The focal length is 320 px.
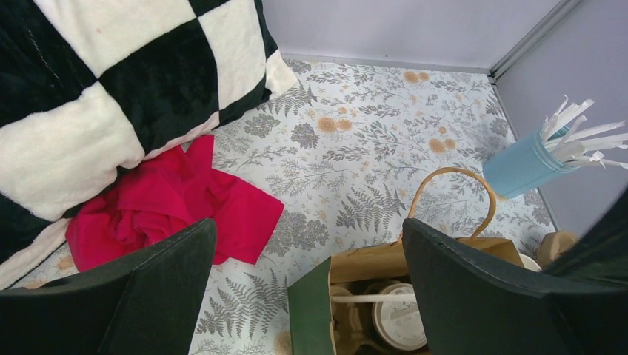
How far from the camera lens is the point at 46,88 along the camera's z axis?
1.138 feet

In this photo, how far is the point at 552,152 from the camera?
593mm

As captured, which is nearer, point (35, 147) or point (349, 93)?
point (35, 147)

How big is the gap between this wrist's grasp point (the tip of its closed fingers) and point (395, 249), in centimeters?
21.4

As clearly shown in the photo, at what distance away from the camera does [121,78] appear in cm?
37.7

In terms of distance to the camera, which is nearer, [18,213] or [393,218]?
[18,213]

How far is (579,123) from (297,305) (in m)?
0.70

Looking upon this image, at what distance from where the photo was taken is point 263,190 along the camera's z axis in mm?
589

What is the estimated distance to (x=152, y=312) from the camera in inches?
3.54

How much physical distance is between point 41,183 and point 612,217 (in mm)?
526

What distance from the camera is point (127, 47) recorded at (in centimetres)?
37.9

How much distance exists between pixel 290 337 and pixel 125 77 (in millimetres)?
433

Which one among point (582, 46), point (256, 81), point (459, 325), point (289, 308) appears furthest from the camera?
point (582, 46)

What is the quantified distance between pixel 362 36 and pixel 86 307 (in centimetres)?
78.3

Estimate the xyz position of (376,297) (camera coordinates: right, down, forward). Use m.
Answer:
(0.085, 0.163, 0.443)

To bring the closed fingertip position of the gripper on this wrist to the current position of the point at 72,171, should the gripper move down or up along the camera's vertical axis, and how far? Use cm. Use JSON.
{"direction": "up", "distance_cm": 3.0}

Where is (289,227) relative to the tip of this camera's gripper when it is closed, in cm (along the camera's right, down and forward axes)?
(-4.5, 6.5, 42.3)

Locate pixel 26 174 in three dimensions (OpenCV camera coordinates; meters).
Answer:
(-0.319, -0.007, 0.347)

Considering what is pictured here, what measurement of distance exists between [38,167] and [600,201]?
100.0cm

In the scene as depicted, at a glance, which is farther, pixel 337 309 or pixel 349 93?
pixel 349 93

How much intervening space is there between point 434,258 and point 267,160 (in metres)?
0.53

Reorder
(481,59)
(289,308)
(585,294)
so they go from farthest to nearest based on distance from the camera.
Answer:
(481,59) → (289,308) → (585,294)

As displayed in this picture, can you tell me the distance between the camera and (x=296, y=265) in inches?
21.54

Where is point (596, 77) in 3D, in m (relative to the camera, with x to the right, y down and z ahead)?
(0.621, -0.230, 0.696)

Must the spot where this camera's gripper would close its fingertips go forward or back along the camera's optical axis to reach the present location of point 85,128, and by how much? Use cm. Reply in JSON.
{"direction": "forward", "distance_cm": 21.5}

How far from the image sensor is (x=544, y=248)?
62.3cm

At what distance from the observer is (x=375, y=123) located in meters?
0.72
